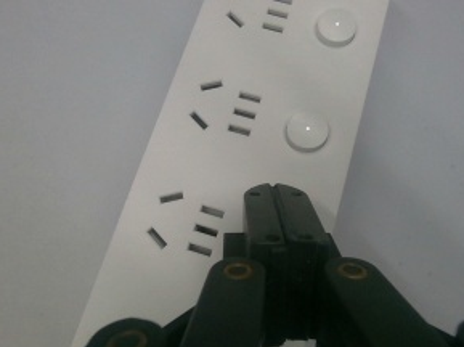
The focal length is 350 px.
Query: To get to the strip, must the round buttons move right or left in the picture?
[a] right [b] left
Result: b
Query: Does one of the round buttons come in narrower than 0.03 meters?
[a] No [b] Yes
Result: b
